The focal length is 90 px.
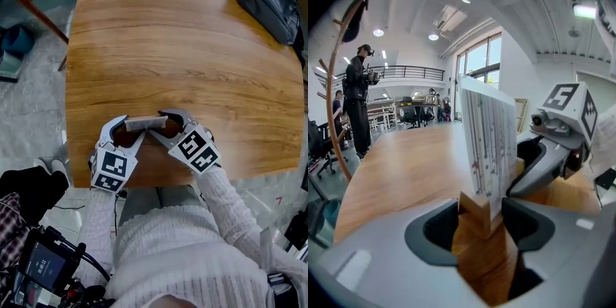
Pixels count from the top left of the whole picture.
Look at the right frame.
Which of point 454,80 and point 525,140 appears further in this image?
point 454,80

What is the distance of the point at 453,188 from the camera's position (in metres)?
0.153

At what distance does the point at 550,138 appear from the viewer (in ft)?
0.301

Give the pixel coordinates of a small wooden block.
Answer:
(474, 212)

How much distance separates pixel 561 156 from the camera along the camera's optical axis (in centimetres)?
6.6

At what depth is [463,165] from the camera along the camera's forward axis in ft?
0.727

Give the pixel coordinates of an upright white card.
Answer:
(488, 144)

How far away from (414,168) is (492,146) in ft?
0.647

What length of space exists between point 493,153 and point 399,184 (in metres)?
0.178

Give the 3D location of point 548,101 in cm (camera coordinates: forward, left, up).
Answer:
(9.5, -13.8, 8.9)

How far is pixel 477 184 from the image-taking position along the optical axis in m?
0.071

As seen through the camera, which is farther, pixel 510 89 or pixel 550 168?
pixel 510 89

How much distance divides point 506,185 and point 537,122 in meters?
0.115

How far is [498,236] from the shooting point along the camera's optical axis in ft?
0.264

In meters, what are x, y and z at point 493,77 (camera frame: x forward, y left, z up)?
(2.741, -1.104, 3.001)

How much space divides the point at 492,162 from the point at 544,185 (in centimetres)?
7.5

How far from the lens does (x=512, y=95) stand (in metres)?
2.215

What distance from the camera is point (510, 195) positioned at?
0.284 ft

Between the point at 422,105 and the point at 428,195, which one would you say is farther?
the point at 422,105
